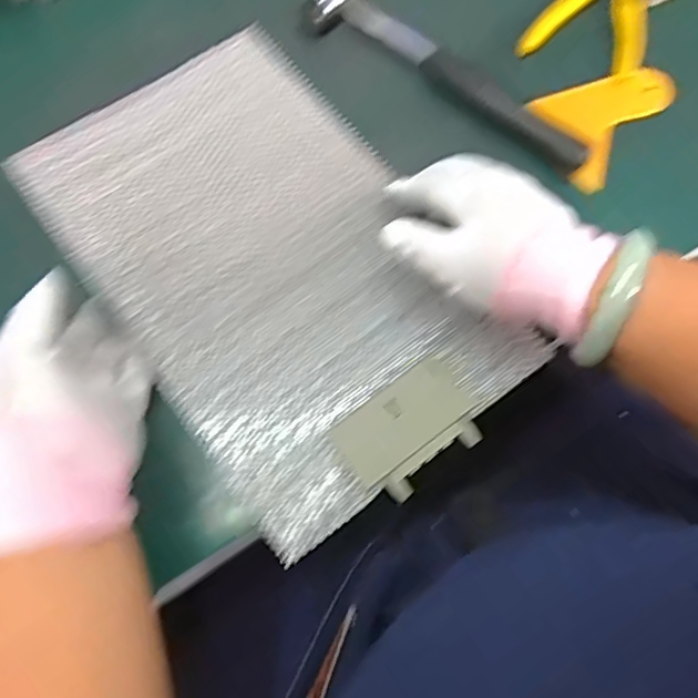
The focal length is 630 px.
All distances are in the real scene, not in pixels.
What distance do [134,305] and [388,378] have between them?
6.54 inches

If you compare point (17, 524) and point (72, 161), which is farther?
point (72, 161)

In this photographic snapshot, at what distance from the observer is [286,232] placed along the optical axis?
42.5 centimetres

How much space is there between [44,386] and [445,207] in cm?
22.4

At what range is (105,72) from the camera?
1.840 ft

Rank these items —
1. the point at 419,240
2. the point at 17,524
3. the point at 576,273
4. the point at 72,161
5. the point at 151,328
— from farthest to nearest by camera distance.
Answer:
the point at 72,161, the point at 151,328, the point at 419,240, the point at 576,273, the point at 17,524

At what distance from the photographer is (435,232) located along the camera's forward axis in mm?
353

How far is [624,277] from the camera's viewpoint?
315 mm

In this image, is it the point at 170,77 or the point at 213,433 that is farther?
the point at 170,77

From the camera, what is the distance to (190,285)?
1.349ft

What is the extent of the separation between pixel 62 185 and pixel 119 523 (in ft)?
0.842

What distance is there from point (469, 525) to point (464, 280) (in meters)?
0.160

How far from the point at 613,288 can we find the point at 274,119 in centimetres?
26.5

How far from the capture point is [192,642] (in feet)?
1.403

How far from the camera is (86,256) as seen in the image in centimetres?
40.8

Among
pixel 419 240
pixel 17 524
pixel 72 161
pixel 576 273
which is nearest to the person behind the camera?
pixel 17 524

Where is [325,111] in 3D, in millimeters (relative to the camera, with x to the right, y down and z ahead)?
(-17, -168, 452)

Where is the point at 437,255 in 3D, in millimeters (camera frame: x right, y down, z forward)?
(48, -51, 347)

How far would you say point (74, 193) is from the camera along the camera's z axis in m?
0.429

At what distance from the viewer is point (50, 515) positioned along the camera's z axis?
10.31 inches

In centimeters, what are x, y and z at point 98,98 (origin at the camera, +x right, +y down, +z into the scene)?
(-22.1, -22.1, 56.2)

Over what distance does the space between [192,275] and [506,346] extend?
206 millimetres

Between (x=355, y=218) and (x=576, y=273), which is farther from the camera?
(x=355, y=218)
